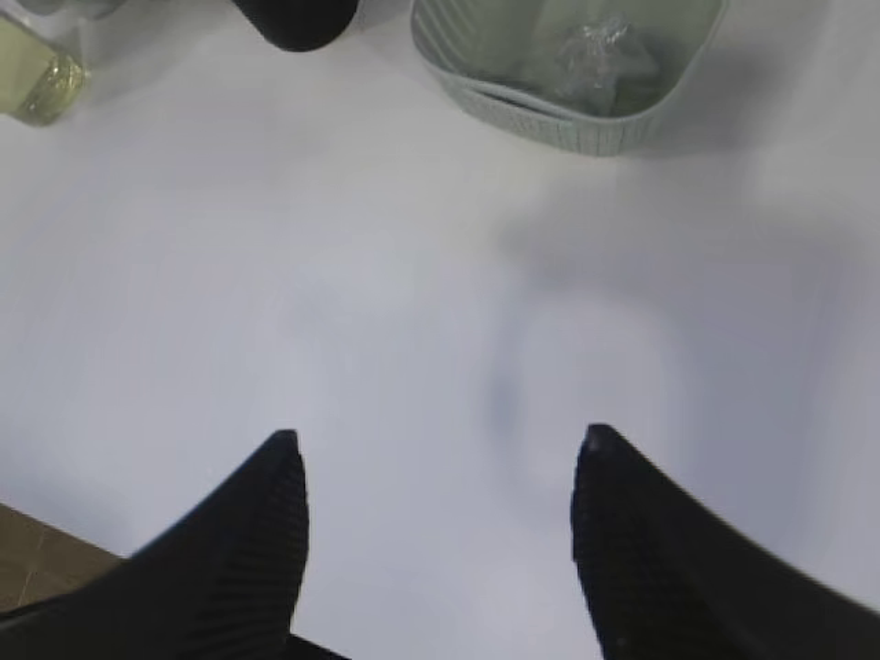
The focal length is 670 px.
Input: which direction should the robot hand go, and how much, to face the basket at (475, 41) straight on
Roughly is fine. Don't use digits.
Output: one inch to the right, two inches up
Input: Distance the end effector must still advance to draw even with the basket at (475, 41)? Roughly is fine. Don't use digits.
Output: fourteen inches
